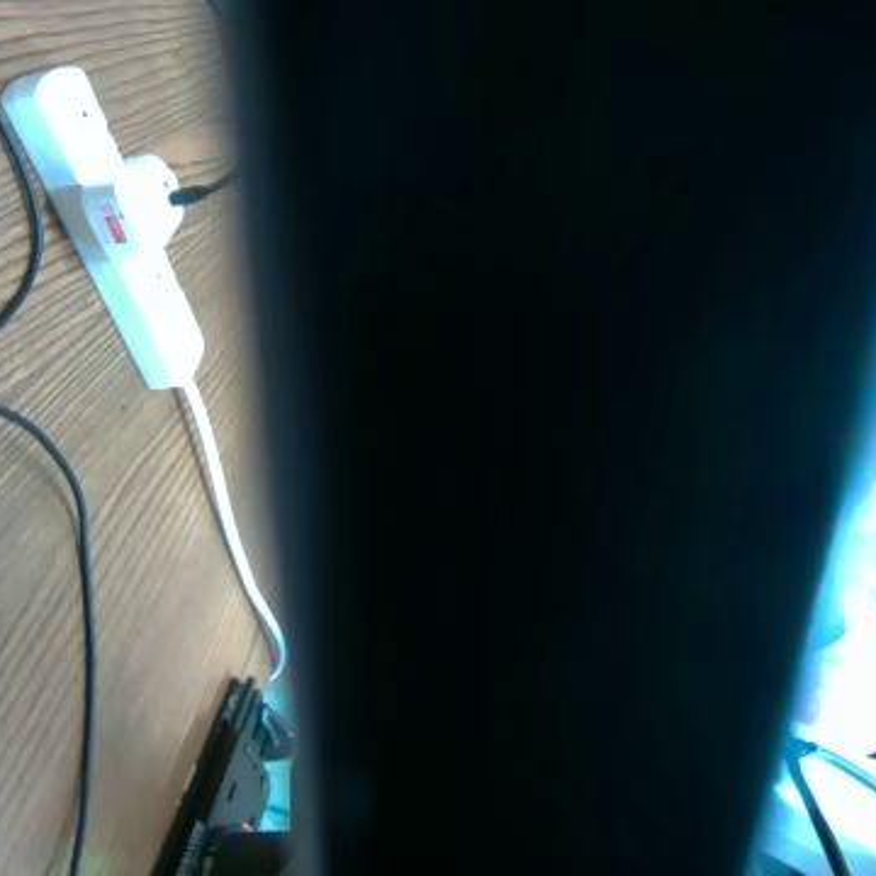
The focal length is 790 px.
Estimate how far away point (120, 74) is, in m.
0.55
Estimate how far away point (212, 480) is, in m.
0.62
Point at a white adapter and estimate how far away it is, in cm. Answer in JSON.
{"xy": [105, 191], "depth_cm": 45.4}
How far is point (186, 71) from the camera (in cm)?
65.9
